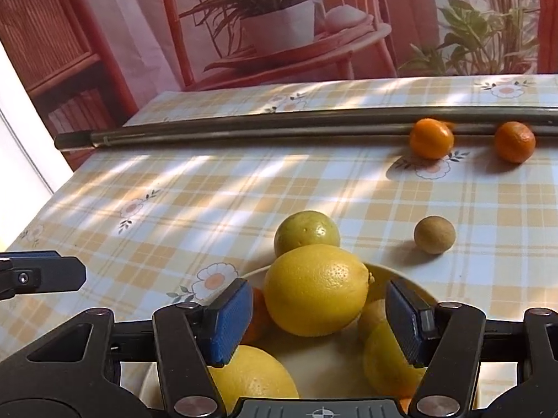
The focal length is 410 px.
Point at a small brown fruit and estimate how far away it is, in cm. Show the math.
Position in the image: (434, 235)
Edges: (416, 223), (452, 247)
Span in the image = sqrt((452 - 416)^2 + (247 - 223)^2) = 43 px
True span: about 3.0 cm
Distance from the camera = focal length * true span / span in the image = 410 * 3.0 / 43 = 28.6 cm
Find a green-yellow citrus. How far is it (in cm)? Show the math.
Position in the image: (307, 233)
Edges: (274, 236), (337, 226)
Span in the image = sqrt((337 - 274)^2 + (236 - 226)^2) = 64 px
True span: about 4.4 cm
Distance from the camera = focal length * true span / span in the image = 410 * 4.4 / 64 = 28.2 cm
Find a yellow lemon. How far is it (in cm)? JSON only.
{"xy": [255, 378], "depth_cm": 18.5}
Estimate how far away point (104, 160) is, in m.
0.548
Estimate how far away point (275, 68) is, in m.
0.771
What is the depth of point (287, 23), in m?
0.726
